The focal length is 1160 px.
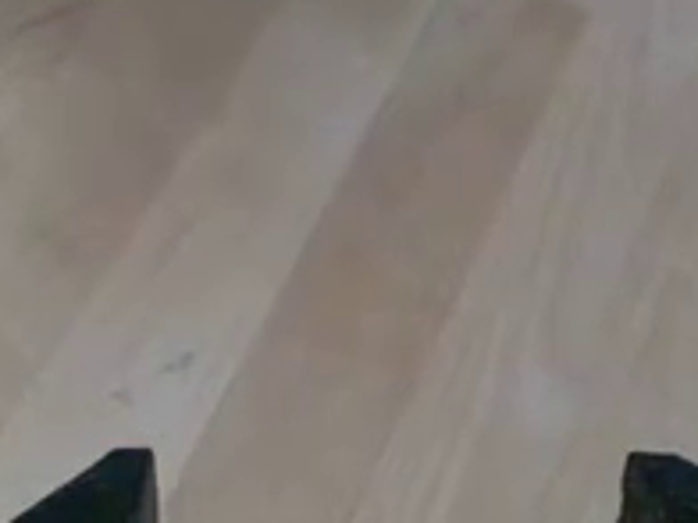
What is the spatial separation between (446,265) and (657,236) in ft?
0.249

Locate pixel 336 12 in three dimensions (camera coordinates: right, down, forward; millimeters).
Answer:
(-5, -84, 394)

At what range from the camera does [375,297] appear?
1.137ft

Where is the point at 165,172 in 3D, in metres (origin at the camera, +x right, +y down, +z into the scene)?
(-0.056, -0.027, 0.347)

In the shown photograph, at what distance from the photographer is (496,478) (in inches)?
12.99

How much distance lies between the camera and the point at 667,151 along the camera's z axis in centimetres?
40.3

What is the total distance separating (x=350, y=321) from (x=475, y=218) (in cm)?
5.8

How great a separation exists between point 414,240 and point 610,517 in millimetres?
100

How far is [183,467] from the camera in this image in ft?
1.007

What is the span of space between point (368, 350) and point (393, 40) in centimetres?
11.6

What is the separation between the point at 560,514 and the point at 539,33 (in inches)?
6.82

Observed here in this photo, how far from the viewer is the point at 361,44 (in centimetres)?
39.0

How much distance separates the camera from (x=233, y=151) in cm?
35.7

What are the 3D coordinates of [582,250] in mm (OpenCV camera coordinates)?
(74, -3, 374)

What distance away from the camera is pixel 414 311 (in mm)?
348

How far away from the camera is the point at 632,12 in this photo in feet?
1.408

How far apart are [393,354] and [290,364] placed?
3.1cm

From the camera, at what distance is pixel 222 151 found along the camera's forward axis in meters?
0.356
